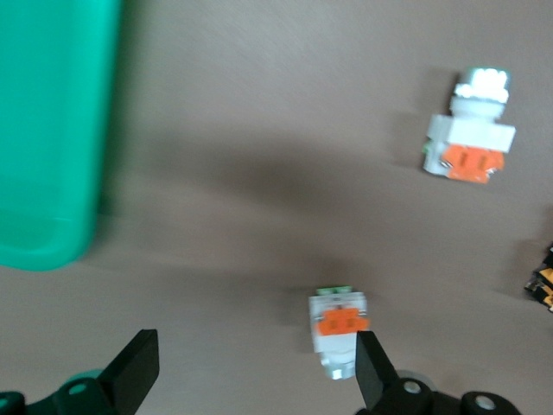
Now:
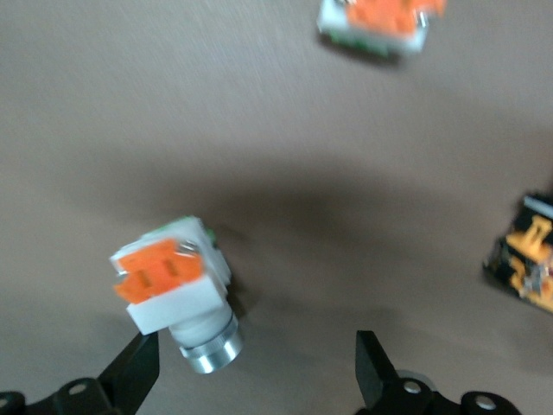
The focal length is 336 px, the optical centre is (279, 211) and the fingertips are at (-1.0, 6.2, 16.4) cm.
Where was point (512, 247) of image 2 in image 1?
[545, 279]
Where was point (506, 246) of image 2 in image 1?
[540, 278]
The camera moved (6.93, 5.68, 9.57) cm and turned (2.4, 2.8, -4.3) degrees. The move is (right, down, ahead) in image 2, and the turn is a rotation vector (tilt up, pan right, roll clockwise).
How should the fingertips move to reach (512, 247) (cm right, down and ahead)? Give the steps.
In image 1: (545, 279)
Lens distortion: small
Corrected for the turn = (545, 279) rotated by (-2.4, -2.8, 4.3) degrees = (516, 310)
Disparity in y = 310 - 247 = 63 px
Pixels from centre = 310 - 211 = 99 px
Depth = (focal length * move down - pixels from centre * move ahead) / disparity = (336 * 5.68 - 99 * 9.57) / 63 = (1908.48 - 947.43) / 63 = 961.05 / 63 = 15.3 cm
Right of the camera ~ 10.8 cm
Down from the camera ~ 1.7 cm
Offset = (right, down, depth) - fingertips = (10.8, 1.7, 15.3) - (-1.0, 6.2, 16.4) = (11.8, -4.5, -1.1) cm
Between the fingers? no
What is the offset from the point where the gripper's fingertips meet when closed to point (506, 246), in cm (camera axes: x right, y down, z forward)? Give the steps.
In image 1: (540, 278)
Lens distortion: small
Corrected for the turn = (540, 278) rotated by (-2.4, -2.8, 4.3) degrees = (511, 308)
Disparity in y = 308 - 246 = 62 px
Pixels from centre = 308 - 211 = 97 px
Depth = (focal length * move down - pixels from centre * move ahead) / disparity = (336 * 5.68 - 97 * 9.57) / 62 = (1908.48 - 928.29) / 62 = 980.19 / 62 = 15.8 cm
Right of the camera = (x - centre x) * depth / focal length = (506 - 279) * 15.8 / 336 = 10.7 cm
Down from the camera = (y - centre y) * depth / focal length = (246 - 211) * 15.8 / 336 = 1.6 cm
Offset = (right, down, depth) - fingertips = (10.7, 1.6, 15.8) - (-1.0, 6.2, 16.4) = (11.7, -4.6, -0.6) cm
Between the fingers? no
